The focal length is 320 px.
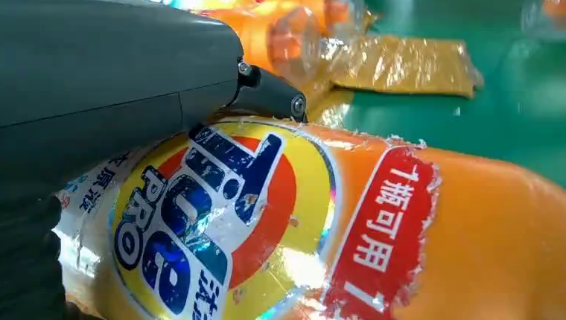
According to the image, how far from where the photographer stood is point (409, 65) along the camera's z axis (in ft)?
0.937

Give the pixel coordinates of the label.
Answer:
(226,230)

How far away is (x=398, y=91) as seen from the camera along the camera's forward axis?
0.866ft

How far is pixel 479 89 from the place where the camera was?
25.7 cm

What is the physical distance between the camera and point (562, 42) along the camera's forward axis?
306 mm
